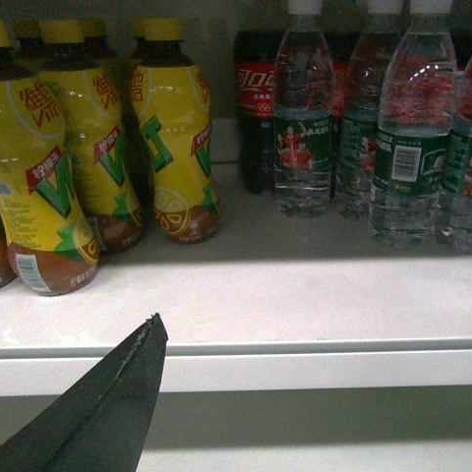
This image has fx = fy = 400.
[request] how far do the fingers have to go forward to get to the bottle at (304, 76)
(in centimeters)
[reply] 33.9
